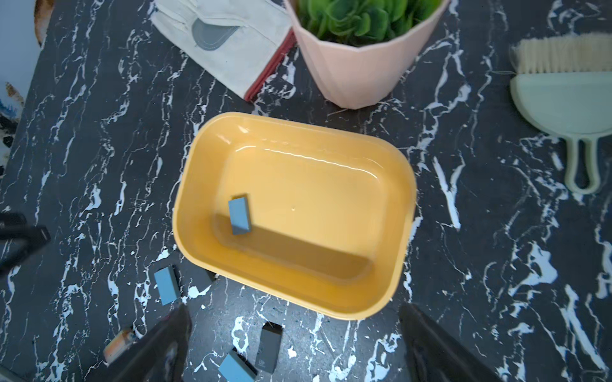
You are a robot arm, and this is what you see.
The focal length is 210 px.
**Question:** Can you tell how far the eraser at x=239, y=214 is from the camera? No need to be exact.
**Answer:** 28cm

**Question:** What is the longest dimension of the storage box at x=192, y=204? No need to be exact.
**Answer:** 24cm

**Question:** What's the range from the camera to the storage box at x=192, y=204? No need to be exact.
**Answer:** 26cm

